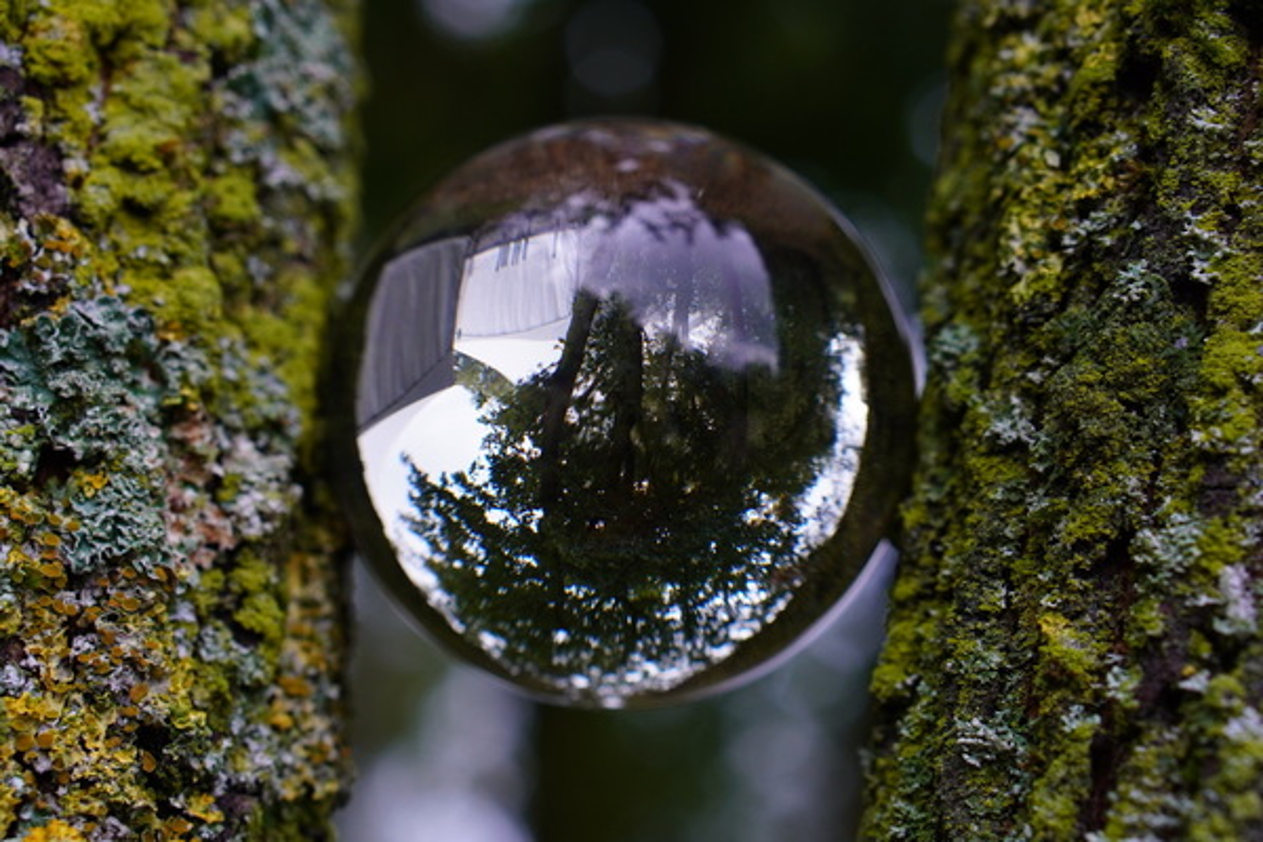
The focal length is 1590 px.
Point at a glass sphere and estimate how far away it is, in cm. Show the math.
Pixel: (619, 411)
Opposite edges: (506, 676), (737, 146)
Size in pixels = √((737 - 506)² + (676 - 146)²) = 578 px
Physical size ≈ 7.9 cm
Distance = focal length · physical size / size in pixels = 1590 · 7.9 / 578 = 21.7 cm
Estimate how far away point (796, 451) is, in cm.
21.5
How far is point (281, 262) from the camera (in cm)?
24.8
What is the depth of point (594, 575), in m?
0.21
